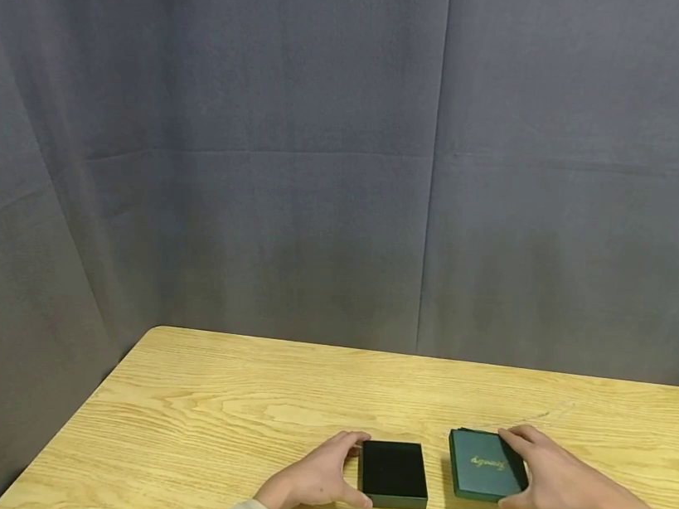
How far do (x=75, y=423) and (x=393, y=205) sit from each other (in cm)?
59.3

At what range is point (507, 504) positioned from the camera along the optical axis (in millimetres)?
475

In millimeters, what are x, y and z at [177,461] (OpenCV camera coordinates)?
(-222, 311, 567)

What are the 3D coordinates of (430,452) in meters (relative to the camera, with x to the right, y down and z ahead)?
(0.128, 0.307, 0.593)

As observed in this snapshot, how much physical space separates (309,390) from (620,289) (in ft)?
1.679

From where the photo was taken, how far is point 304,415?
2.095 feet

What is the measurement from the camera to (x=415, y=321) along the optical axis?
0.725 meters

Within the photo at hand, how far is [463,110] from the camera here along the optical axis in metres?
0.548

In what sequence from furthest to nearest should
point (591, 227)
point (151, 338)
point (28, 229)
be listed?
point (151, 338) > point (591, 227) > point (28, 229)

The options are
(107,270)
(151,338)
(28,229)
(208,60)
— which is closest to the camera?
(28,229)

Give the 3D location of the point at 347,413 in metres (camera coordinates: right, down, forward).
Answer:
(0.012, 0.270, 0.646)

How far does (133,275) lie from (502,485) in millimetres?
654

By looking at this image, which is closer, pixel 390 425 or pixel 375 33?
pixel 375 33

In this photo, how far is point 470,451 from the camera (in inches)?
20.79

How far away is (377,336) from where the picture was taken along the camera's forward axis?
29.74 inches

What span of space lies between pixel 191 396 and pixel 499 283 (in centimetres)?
53.0

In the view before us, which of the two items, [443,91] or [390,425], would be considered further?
[390,425]

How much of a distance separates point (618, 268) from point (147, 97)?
73.9cm

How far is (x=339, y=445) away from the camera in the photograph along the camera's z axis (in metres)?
0.522

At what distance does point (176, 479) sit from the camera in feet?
1.782

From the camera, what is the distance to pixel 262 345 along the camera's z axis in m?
0.779

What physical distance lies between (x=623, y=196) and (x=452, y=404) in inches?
16.48

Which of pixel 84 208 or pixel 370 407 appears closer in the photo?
pixel 84 208
